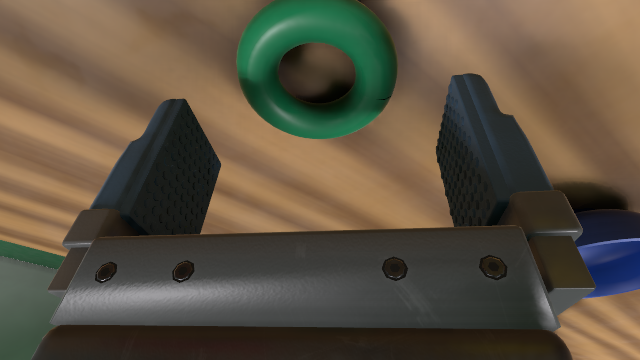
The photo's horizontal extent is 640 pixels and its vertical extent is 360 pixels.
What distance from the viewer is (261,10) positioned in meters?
0.121

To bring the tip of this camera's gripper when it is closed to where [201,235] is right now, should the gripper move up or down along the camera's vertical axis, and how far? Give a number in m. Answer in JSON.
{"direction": "down", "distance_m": 0.034}

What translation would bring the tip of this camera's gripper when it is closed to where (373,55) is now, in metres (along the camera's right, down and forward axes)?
(0.021, -0.026, -0.005)

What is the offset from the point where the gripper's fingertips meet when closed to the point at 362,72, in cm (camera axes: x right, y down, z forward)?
(1.8, -2.3, 0.3)

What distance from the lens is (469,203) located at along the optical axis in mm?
96

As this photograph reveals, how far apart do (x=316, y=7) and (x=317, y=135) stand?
2.33 inches

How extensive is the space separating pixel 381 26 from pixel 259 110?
6.3cm

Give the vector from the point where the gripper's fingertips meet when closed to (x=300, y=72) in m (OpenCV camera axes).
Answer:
(-0.008, -0.029, 0.022)

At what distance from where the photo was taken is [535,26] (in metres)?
0.130

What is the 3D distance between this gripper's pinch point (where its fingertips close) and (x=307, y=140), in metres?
0.056

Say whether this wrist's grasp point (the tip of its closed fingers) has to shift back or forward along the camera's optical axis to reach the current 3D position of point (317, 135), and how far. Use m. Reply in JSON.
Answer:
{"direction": "forward", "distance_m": 0.029}

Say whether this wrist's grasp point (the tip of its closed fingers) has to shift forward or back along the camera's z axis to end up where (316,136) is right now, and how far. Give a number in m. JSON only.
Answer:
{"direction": "forward", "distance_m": 0.030}

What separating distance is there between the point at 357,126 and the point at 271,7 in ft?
0.205

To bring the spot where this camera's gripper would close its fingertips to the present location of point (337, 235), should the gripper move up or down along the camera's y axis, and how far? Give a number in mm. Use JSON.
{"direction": "down", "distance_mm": 33}

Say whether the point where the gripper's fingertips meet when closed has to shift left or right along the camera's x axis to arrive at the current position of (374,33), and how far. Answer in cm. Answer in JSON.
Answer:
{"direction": "right", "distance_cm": 2.1}

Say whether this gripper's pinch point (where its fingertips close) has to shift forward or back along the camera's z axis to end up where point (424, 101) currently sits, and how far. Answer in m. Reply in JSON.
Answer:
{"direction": "forward", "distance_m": 0.031}

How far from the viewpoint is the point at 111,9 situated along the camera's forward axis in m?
0.132

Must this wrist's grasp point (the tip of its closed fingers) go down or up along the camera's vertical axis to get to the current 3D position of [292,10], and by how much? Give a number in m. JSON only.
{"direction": "up", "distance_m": 0.039}

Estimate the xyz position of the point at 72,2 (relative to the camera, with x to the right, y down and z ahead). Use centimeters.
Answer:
(-10.0, -7.2, 13.1)

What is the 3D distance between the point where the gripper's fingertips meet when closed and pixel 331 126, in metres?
0.026
